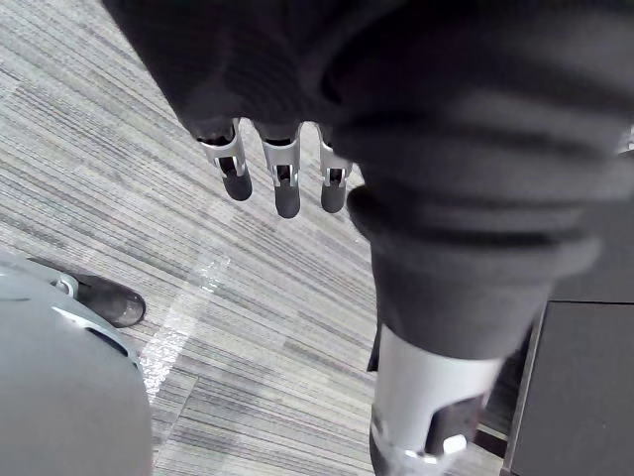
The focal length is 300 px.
1. How far is the spot at column 287, row 349 from me, looking through this camera?
667 mm
2. please estimate depth for the spot at column 196, row 155
589 mm
3. The spot at column 303, row 382 further away than the spot at column 122, row 321? Return a boolean.
True
4. How far from the camera would you say the spot at column 373, row 209 is?
64 mm
